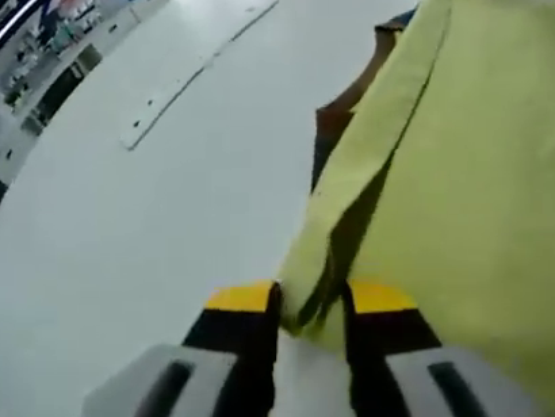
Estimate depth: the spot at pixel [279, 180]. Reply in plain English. The distance between the lens and the spot at pixel [279, 180] is 18.0 centimeters.
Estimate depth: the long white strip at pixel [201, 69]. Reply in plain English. The distance between the lens and the long white strip at pixel [201, 69] is 30.6 centimeters.
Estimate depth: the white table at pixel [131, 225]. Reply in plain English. The distance between the lens and the white table at pixel [131, 225] is 22.0 centimeters.
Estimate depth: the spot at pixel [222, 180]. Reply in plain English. The distance between the lens and the spot at pixel [222, 180] is 20.0 centimeters.
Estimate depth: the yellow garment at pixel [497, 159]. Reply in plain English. The distance between the lens and the yellow garment at pixel [497, 159] is 12.2 centimeters.
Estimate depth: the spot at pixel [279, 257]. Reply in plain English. The distance between the lens and the spot at pixel [279, 257] is 15.6 centimeters.
